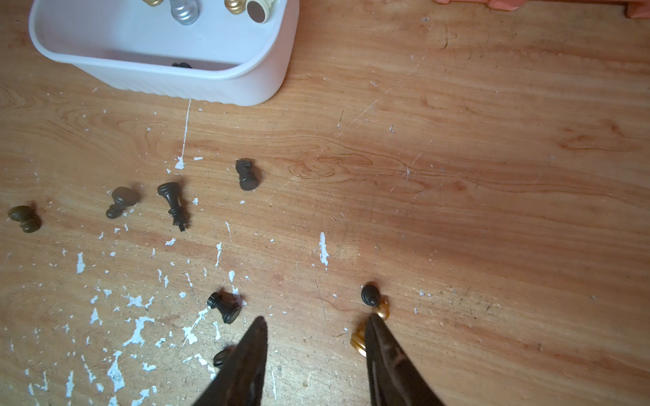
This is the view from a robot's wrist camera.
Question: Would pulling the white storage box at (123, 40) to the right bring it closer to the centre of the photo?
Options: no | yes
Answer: yes

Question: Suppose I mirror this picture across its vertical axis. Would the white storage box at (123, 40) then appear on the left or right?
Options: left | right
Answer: right

